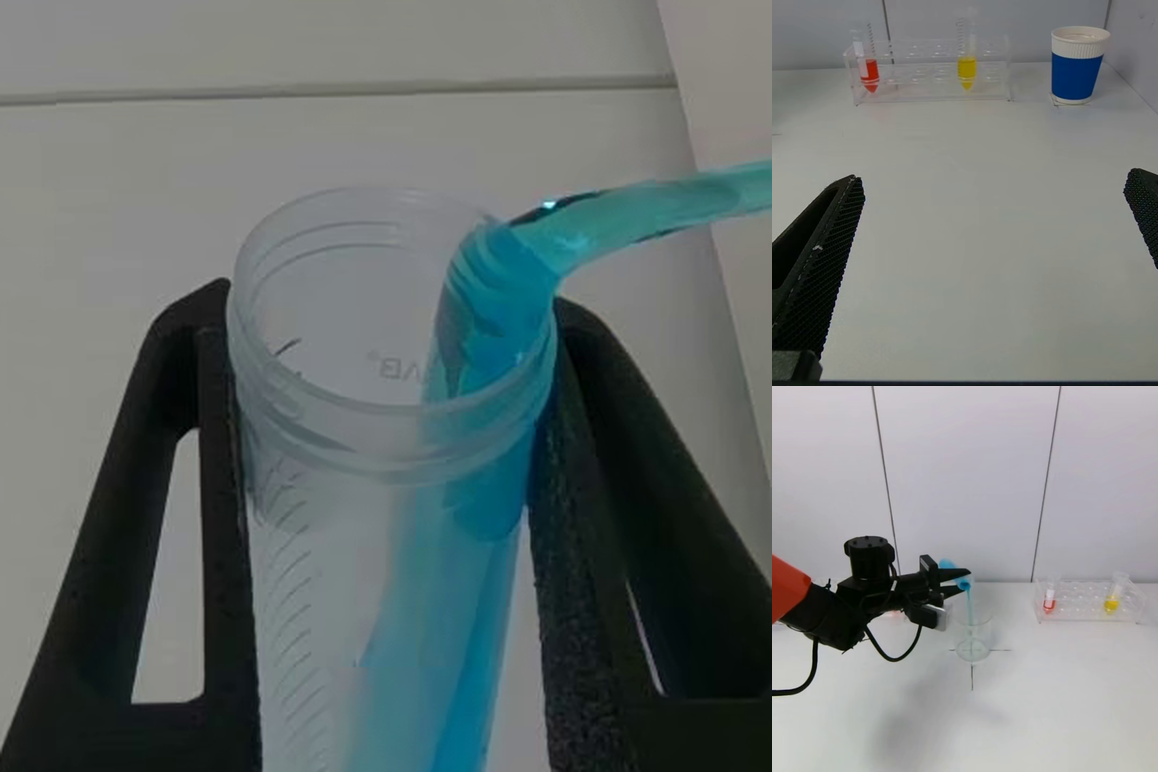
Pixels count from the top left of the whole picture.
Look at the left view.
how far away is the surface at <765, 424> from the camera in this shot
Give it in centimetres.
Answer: 41.3
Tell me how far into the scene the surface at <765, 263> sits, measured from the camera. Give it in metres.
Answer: 0.416
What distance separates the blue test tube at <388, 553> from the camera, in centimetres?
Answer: 11.9
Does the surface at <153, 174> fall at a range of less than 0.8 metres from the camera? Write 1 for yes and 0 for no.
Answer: 1
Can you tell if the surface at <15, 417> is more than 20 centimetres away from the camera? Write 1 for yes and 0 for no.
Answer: 1
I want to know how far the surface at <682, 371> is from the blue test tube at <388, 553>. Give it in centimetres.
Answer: 30.8
